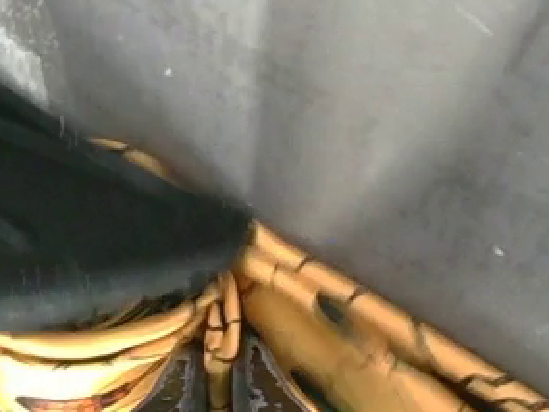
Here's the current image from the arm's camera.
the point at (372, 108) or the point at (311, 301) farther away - the point at (311, 301)
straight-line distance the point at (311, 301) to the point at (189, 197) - 0.027 m
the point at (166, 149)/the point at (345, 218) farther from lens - the point at (166, 149)
